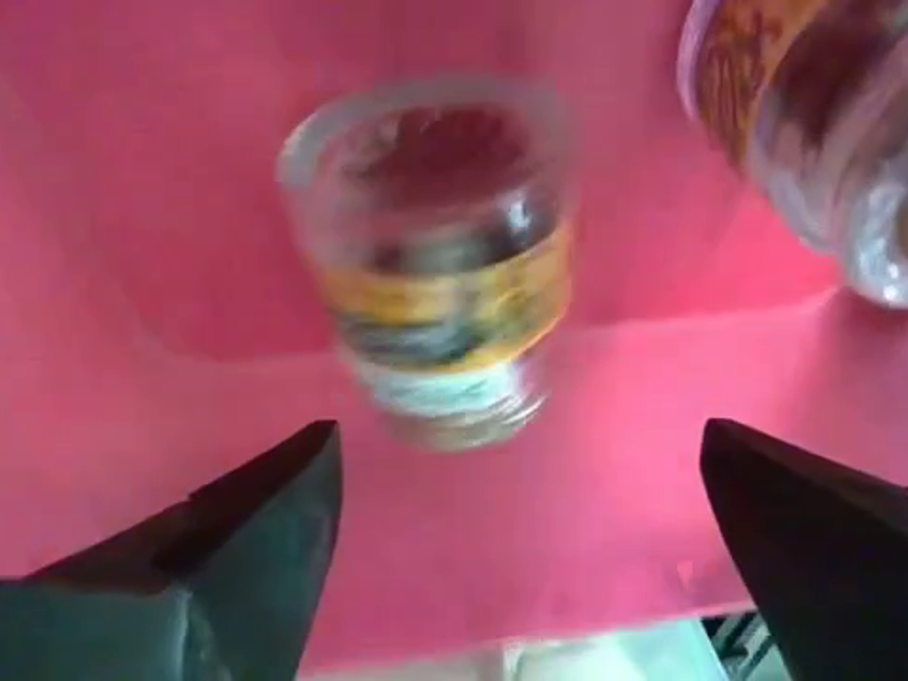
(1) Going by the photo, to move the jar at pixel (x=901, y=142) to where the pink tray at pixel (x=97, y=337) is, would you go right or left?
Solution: Left
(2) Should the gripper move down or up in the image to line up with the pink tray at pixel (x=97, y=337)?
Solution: Up
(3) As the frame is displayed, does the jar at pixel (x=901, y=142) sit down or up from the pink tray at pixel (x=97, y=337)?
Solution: Up
